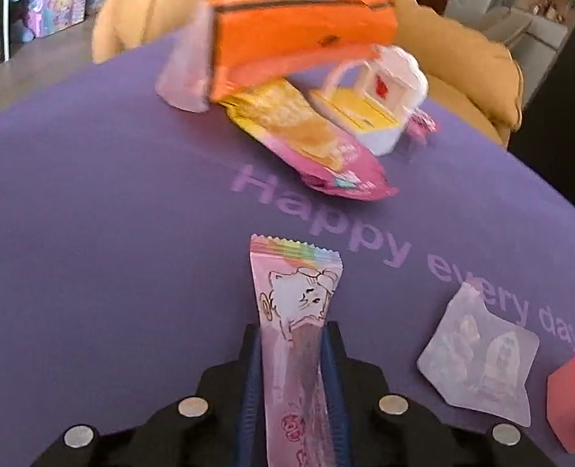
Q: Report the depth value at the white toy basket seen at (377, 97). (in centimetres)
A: Maybe 28.0 centimetres.
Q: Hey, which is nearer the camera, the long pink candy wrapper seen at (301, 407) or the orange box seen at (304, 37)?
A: The long pink candy wrapper is the nearer one.
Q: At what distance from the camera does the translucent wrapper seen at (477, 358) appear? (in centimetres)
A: Somewhere near 17.7 centimetres.
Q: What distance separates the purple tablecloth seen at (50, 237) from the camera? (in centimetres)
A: It's about 14.4 centimetres away.
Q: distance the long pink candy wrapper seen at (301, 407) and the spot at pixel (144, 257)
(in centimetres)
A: Best guess: 9.3 centimetres.
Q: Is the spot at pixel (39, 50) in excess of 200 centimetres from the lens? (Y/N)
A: N.
